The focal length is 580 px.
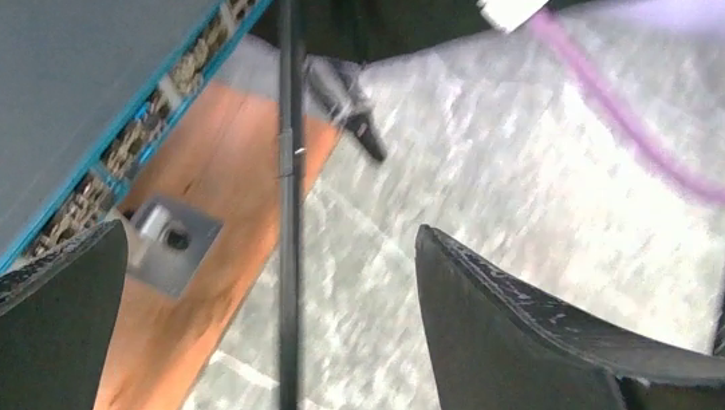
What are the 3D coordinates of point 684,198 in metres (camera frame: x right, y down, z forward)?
(0.339, -0.008, 0.654)

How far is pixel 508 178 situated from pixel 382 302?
202 millimetres

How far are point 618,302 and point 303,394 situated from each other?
321 millimetres

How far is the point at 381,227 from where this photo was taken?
0.64 metres

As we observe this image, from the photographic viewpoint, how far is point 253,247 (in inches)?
24.54

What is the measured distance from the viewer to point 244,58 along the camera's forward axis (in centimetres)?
75.9

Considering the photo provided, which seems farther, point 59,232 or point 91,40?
point 91,40

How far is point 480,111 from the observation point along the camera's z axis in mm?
712

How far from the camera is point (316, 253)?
2.068 feet

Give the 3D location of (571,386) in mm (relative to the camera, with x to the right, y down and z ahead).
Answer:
(24, 21, 70)

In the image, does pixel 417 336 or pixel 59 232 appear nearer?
pixel 59 232

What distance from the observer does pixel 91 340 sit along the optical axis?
4.66 inches

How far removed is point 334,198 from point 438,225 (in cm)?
11.9

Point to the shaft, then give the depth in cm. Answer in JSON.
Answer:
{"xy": [288, 180], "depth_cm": 17.7}

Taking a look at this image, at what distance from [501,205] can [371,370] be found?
0.23 m

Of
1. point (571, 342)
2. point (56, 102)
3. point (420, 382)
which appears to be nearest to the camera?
point (571, 342)

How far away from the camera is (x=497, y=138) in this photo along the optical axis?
69.4 cm

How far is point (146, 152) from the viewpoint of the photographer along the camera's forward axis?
1.139 ft
